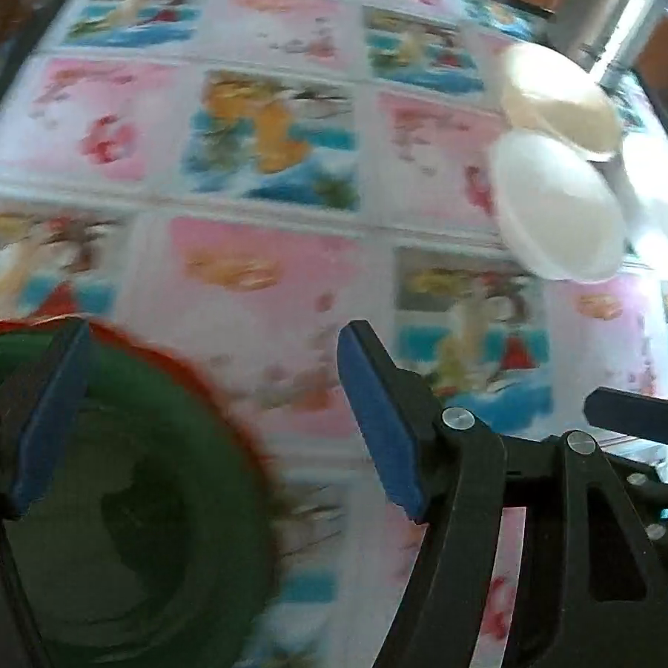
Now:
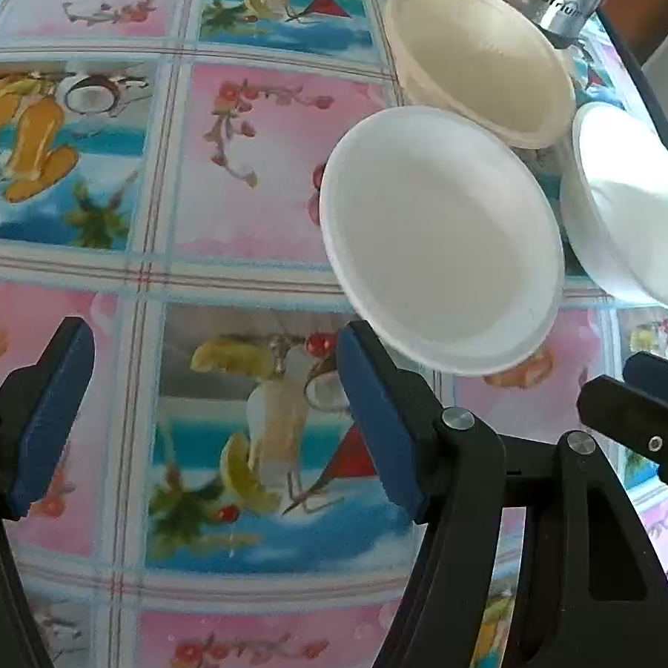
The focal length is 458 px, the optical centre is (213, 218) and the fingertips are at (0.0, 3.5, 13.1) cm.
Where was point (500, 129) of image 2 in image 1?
[581, 149]
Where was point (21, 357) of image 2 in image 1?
[294, 286]
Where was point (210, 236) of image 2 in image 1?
[412, 206]
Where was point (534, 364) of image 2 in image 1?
[609, 306]
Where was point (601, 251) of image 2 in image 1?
[644, 230]
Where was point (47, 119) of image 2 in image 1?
[278, 118]
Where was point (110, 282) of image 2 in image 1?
[352, 231]
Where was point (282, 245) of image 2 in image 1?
[457, 215]
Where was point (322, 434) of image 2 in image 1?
[495, 337]
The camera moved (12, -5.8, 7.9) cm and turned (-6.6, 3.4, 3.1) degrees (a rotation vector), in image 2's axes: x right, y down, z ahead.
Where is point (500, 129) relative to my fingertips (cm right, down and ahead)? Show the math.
Same point in image 1: (581, 149)
Lens distortion: too large to triangulate
Estimated depth ~ 20.8 cm
Right of the camera ~ 15.4 cm
Down from the camera ~ -4.8 cm
Offset = (right, down, depth) - fingertips = (15.4, -4.8, 20.8) - (0.0, 3.5, 13.1) = (15.4, -8.3, 7.7) cm
Between the fingers? no
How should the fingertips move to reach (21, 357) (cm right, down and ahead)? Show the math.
Same point in image 1: (294, 286)
Lens distortion: too large to triangulate
Estimated depth ~ 19.1 cm
Right of the camera ~ -8.9 cm
Down from the camera ~ 6.4 cm
Offset = (right, down, depth) - fingertips = (-8.9, 6.4, 19.1) - (0.0, 3.5, 13.1) = (-8.9, 2.9, 6.0) cm
Between the fingers? no
